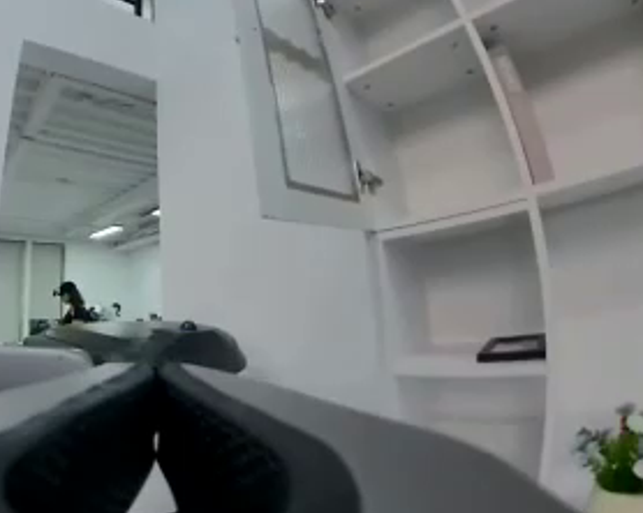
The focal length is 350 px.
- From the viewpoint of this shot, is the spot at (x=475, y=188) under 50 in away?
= Yes.
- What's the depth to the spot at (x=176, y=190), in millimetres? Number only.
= 1504
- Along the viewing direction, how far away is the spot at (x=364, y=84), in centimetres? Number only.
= 75
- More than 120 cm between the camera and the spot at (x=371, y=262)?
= No.
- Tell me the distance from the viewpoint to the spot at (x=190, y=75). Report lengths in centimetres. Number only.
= 147
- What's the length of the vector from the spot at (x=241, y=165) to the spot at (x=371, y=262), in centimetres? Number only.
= 74
